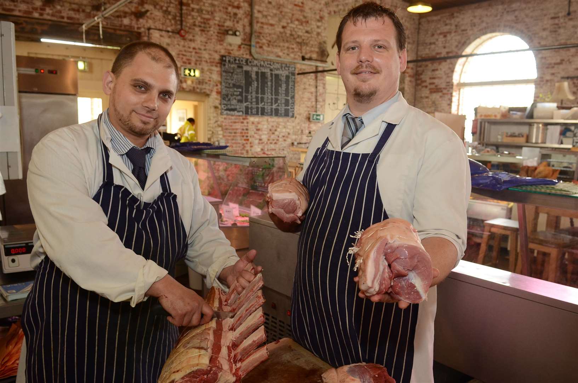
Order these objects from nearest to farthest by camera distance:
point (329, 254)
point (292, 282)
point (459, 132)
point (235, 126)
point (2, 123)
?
point (329, 254) < point (292, 282) < point (2, 123) < point (459, 132) < point (235, 126)

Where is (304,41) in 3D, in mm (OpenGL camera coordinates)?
(418, 3929, -11680)

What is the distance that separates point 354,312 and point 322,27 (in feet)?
37.6

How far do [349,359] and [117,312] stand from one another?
0.92 m

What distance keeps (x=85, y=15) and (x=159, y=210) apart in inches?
312

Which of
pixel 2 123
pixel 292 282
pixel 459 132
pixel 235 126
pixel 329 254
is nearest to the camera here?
pixel 329 254

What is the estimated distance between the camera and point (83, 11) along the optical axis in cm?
820

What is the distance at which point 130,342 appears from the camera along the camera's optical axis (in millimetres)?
1779

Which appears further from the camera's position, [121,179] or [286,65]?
[286,65]

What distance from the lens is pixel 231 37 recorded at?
1014 cm

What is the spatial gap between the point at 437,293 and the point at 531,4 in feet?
39.2

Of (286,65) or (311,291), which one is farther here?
(286,65)

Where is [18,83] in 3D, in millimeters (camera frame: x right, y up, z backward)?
(-3493, 1394, -5750)

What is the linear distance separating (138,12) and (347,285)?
877cm

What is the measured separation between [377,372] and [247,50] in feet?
33.0

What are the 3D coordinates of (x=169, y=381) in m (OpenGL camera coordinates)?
(-0.34, -0.55, -1.28)

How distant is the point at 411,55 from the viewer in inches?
542

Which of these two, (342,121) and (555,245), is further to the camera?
(555,245)

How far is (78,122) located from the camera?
6.39 metres

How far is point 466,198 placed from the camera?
4.97 ft

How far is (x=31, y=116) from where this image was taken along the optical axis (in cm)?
590

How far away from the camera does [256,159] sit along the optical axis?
12.7ft

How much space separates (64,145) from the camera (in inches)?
66.4
